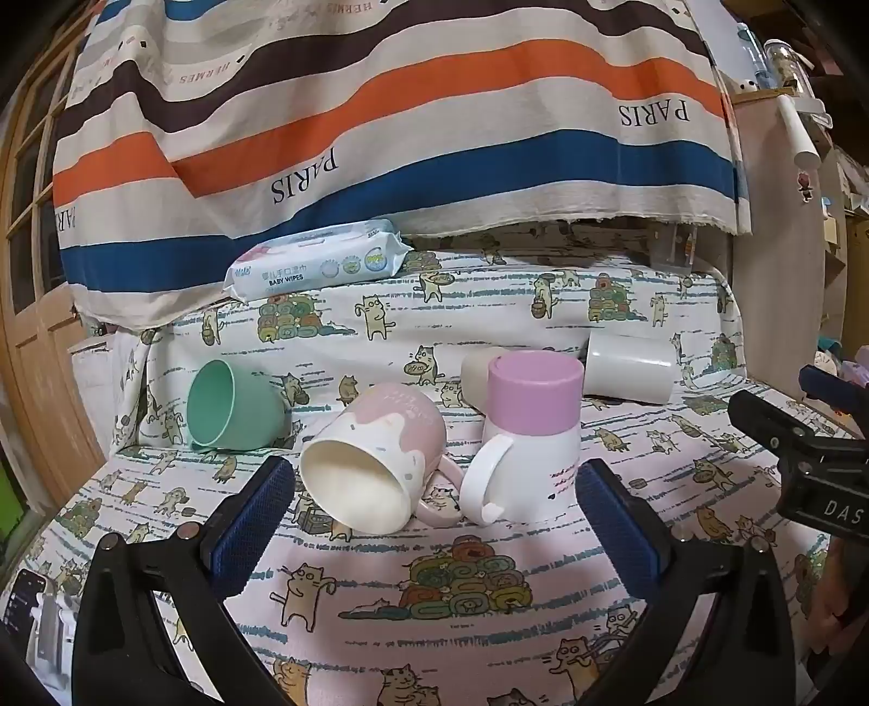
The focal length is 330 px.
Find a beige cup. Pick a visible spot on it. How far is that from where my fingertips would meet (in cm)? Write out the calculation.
Where the fingertips would meet: pixel (432, 450), depth ≈ 13.1 cm
Beige cup: pixel (478, 375), depth ≈ 34.8 cm
Ahead = object depth - fingertip depth = 34.8 - 13.1 = 21.7 cm
Right of the fingertips ≈ 4.8 cm
Down from the fingertips ≈ -2.2 cm
Total distance = √(ahead² + right² + down²) = √(21.7² + 4.8² + (-2.2)²) = 22.3 cm
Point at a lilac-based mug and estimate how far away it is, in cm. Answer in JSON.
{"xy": [530, 435], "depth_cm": 19.5}
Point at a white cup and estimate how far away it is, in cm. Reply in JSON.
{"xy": [630, 367], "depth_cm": 32.9}
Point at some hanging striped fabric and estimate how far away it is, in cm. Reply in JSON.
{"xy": [381, 109], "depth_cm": 32.7}
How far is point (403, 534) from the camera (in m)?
0.209
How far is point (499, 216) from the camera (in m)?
0.389
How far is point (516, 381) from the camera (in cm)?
19.1
